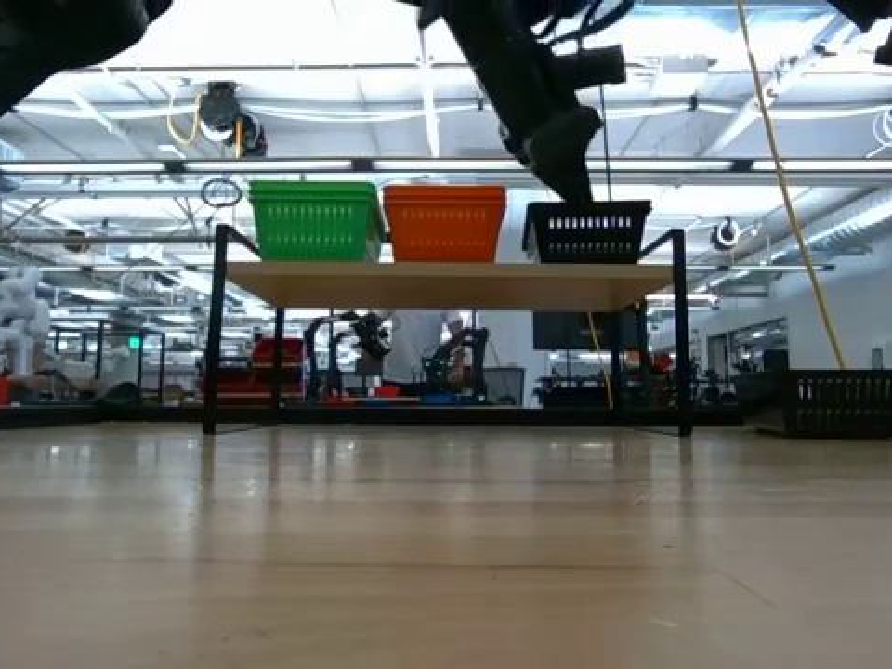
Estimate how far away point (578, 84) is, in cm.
49.0
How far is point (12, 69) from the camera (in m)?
0.407
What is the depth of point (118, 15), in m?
0.432
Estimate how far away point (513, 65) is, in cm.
47.8
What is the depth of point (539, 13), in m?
0.504
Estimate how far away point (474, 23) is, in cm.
46.7
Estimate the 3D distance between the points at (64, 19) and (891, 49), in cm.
59.5
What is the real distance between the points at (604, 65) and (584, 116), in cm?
8.4
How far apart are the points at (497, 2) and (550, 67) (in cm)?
6.3
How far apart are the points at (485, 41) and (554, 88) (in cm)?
6.5
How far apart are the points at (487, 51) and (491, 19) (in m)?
0.022
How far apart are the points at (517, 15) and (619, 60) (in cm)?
8.9
